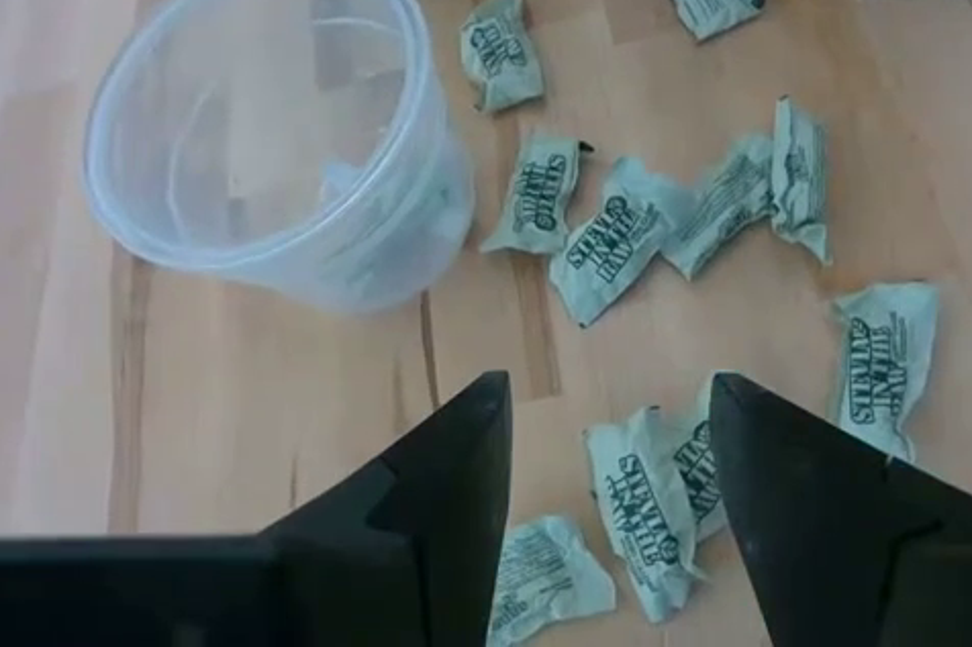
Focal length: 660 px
After mirroring the image top-to-bottom, which would appear higher, the green-and-white sachet seen at (889, 311) or the green packet seen at (499, 56)?
A: the green-and-white sachet B: the green packet
-> A: the green-and-white sachet
Nudge the green-and-white sachet seen at (889, 311) a little rightward in the picture: are the green packet seen at (499, 56) and the green-and-white sachet seen at (889, 311) then further apart or closer together?
A: further apart B: closer together
-> A: further apart
Starting at the middle of the photo, does the path to the green-and-white sachet seen at (889, 311) head away from or towards the right border?
A: towards B: away from
-> A: towards
Calling sorted(objects, key=lambda o: o.y) on pixel coordinates with y pointing down, which is first, the green packet seen at (499, 56) or the green-and-white sachet seen at (889, 311)?
A: the green packet B: the green-and-white sachet
-> A: the green packet
